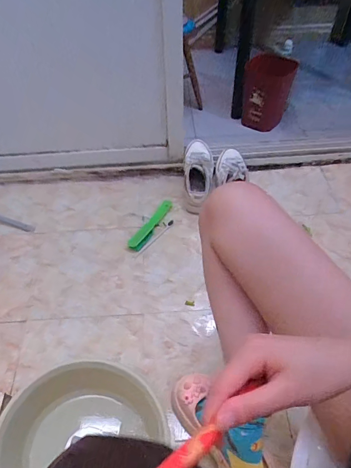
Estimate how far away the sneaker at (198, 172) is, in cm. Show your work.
Opposite edges: (198, 139), (198, 213)
True size parallel to the image plane ≈ 22.4 cm
Apparent size = 213 - 139 = 74 px
Focal length ≈ 350 px
Depth = focal length · true size / apparent size = 350 · 22.4 / 74 = 105.9 cm
